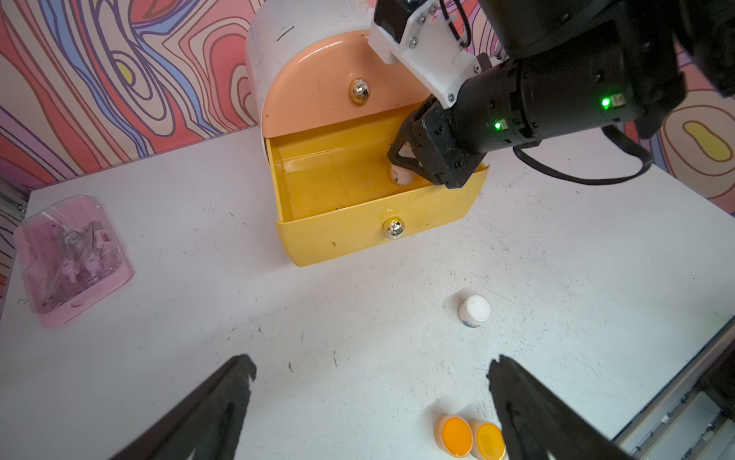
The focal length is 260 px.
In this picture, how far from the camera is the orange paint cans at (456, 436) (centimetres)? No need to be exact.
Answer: 26 cm
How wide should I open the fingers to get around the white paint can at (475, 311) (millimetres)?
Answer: 40 mm
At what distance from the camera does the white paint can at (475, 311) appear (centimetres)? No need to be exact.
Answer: 33 cm
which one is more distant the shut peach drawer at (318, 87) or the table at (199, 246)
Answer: the table
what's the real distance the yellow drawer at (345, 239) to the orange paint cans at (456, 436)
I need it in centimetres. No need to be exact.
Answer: 22 cm
